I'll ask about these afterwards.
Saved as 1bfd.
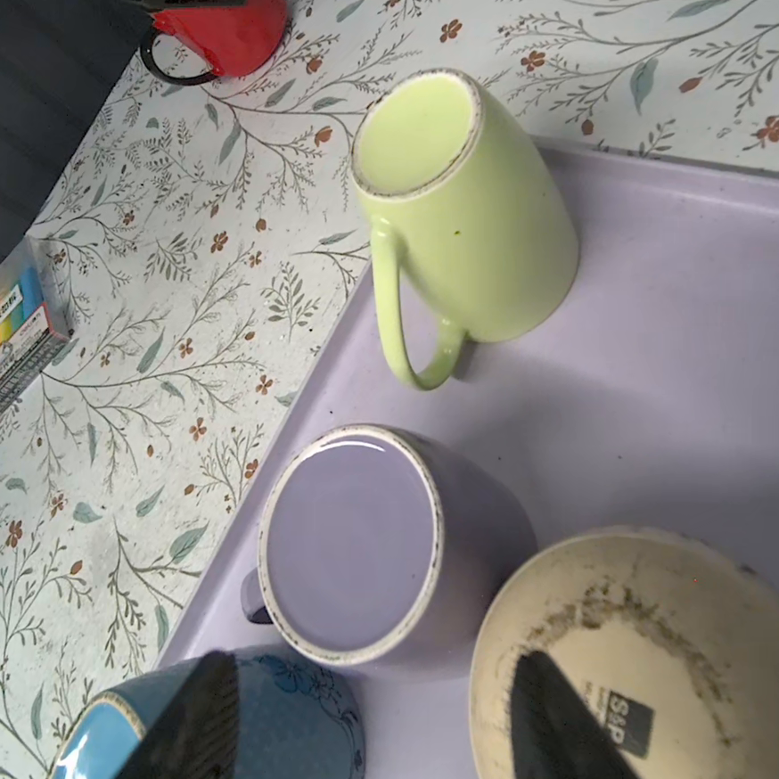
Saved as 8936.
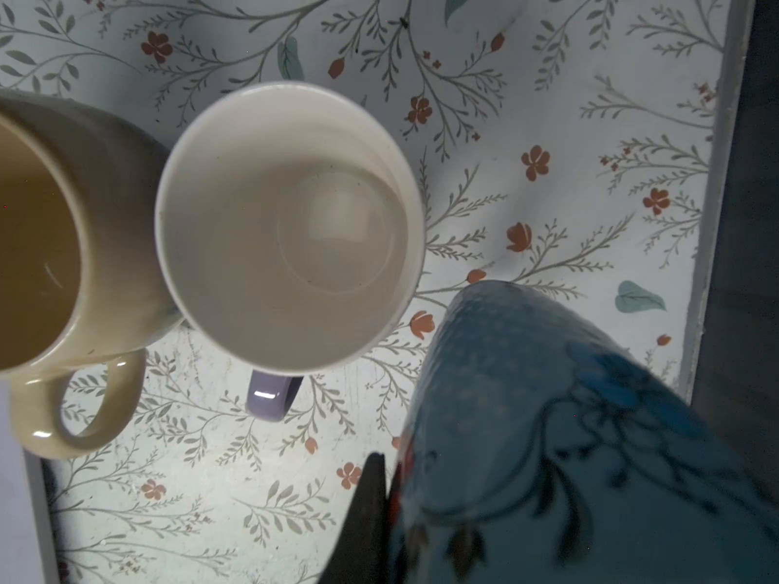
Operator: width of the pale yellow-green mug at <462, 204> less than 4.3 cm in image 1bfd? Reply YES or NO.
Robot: NO.
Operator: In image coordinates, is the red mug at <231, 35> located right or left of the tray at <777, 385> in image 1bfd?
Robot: Left.
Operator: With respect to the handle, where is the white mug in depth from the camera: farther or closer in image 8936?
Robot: Farther.
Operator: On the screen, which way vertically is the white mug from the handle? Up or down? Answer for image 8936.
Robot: Up.
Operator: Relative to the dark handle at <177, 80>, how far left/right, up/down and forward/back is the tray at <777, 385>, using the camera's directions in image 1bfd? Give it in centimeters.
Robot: Right 33.6 cm, down 23.8 cm and back 31.5 cm.
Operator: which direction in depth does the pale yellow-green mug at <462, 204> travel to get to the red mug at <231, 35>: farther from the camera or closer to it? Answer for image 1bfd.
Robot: Farther.
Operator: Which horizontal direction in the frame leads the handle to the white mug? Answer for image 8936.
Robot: Right.
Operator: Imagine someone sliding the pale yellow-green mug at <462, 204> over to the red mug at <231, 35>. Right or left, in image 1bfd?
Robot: Left.
